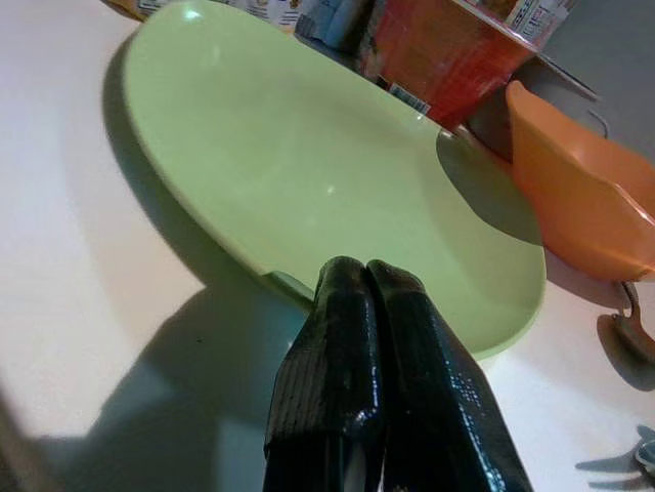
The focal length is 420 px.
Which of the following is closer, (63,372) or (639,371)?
(63,372)

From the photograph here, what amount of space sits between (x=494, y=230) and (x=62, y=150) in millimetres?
207

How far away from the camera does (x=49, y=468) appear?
79mm

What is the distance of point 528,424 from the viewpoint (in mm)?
141

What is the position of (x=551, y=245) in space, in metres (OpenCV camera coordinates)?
(0.133, 0.000, 0.252)

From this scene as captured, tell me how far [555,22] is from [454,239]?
28.9 centimetres

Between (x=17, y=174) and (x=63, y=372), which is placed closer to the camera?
(x=63, y=372)

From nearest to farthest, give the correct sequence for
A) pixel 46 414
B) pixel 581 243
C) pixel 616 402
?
pixel 46 414 → pixel 616 402 → pixel 581 243

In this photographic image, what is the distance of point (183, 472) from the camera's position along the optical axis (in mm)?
86

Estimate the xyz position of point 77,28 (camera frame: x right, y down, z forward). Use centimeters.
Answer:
(-10.8, -9.2, 17.6)

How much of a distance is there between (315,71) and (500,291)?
0.18 m

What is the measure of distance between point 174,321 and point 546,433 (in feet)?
0.42

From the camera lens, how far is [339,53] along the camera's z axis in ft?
1.12

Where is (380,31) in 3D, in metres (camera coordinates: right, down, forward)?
(0.035, -0.152, 0.296)

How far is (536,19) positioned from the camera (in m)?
0.35

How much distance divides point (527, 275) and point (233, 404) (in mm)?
166

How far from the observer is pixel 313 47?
32.4 cm

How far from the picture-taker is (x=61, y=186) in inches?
4.65

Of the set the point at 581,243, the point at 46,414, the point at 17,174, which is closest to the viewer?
the point at 46,414

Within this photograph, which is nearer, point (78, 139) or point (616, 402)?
point (78, 139)

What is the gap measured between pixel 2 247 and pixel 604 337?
0.25 metres

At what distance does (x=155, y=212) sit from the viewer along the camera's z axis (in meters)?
0.13

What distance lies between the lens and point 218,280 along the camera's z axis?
0.404 feet
